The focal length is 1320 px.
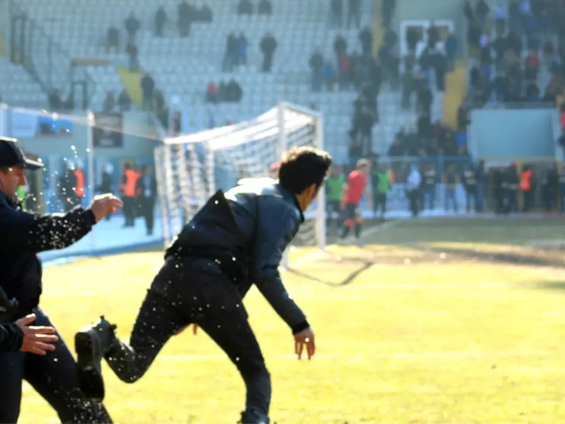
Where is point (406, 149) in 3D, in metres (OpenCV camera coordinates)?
(3.97, -2.01, 42.50)

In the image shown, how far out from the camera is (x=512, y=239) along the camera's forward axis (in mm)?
27890

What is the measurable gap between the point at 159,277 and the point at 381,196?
106ft

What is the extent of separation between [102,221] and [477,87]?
16443mm

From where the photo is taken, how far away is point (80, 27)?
2031 inches

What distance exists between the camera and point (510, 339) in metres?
11.3

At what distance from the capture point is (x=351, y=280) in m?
18.1

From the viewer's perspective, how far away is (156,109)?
4397 cm

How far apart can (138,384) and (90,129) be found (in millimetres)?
14072

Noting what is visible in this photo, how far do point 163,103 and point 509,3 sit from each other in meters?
14.0

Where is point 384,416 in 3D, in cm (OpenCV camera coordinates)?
(59, 118, 763)

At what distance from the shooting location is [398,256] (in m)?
23.2

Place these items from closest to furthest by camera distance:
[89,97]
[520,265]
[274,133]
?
[520,265], [274,133], [89,97]

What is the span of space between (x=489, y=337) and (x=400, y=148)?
3116 centimetres

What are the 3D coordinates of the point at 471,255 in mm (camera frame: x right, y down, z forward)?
(3297, 759, 23077)

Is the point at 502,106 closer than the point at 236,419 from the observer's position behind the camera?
No

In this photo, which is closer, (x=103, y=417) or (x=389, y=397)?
(x=103, y=417)

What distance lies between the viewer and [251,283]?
6570 mm

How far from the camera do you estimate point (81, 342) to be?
5.70 metres

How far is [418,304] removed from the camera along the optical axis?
572 inches

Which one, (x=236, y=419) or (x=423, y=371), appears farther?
(x=423, y=371)

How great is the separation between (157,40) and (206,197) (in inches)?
950

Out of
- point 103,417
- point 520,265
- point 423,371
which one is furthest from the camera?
point 520,265
